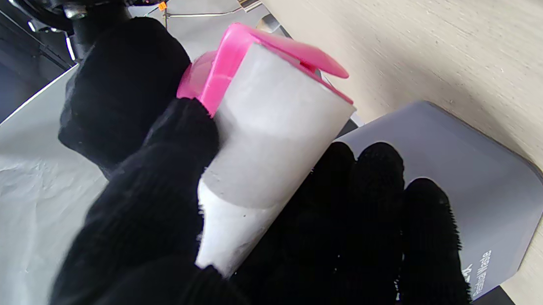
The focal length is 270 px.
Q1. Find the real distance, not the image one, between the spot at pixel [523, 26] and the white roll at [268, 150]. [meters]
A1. about 0.161m

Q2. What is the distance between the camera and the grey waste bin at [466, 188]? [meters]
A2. about 0.198m

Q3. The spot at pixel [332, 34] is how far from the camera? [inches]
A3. about 16.7in

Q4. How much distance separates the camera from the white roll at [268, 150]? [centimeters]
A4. about 9.8cm

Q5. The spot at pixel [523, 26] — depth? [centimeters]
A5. about 14.5cm

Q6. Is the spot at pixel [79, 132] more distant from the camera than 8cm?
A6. yep

